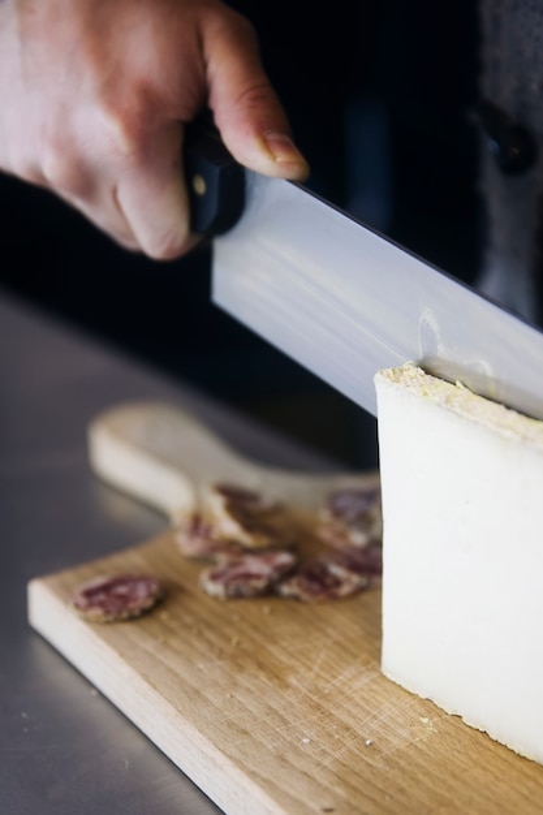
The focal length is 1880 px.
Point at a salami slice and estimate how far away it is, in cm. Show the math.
Position in the image: (246, 574)
Opposite edges: (202, 586), (294, 561)
Size in the image = sqrt((294 - 202)**2 + (586 - 561)**2) = 95 px
Actual size ~ 4.2 cm
Depth = focal length * actual size / size in the image = 1880 * 4.2 / 95 = 83.1 cm
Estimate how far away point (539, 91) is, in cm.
86.7
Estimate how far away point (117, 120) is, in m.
0.82
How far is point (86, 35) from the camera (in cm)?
83.0
